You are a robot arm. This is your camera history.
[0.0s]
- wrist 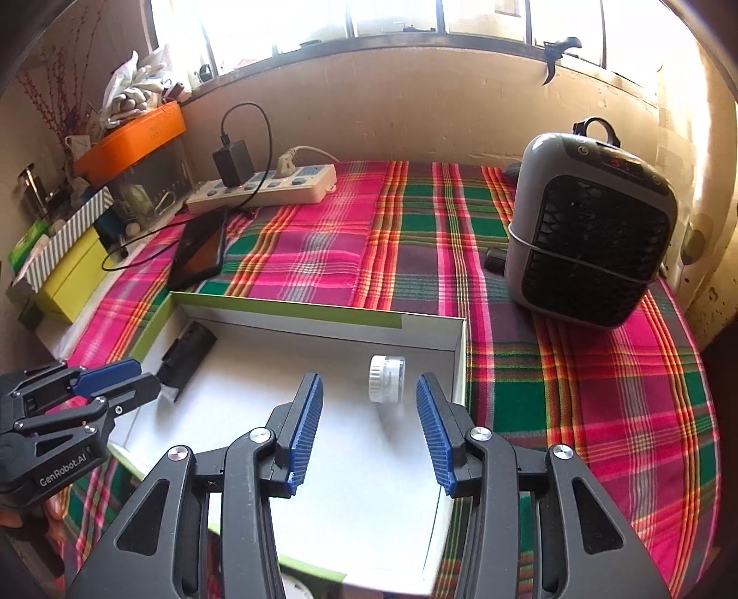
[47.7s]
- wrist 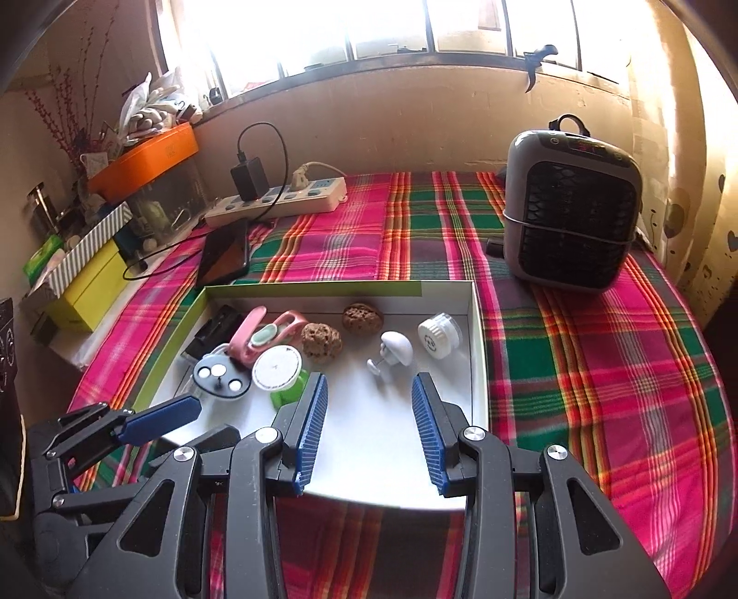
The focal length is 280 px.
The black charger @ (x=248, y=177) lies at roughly 38.4 centimeters from the camera.
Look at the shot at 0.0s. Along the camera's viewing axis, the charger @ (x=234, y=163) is 33.7 centimeters out.
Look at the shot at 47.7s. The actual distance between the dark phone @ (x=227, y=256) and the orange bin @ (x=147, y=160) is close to 29.4 centimeters.
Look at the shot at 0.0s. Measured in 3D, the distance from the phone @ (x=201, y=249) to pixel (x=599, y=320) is 40.0 centimeters.
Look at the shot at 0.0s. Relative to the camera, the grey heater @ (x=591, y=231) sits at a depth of 12.3 centimeters.
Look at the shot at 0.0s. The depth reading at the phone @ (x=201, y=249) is 29.3 centimeters.
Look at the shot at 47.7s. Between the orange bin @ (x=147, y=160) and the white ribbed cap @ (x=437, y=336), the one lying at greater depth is the orange bin.
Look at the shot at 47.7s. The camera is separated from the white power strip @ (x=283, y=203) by 38.3 centimeters.
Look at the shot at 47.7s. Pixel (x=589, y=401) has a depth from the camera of 14.0 centimeters.
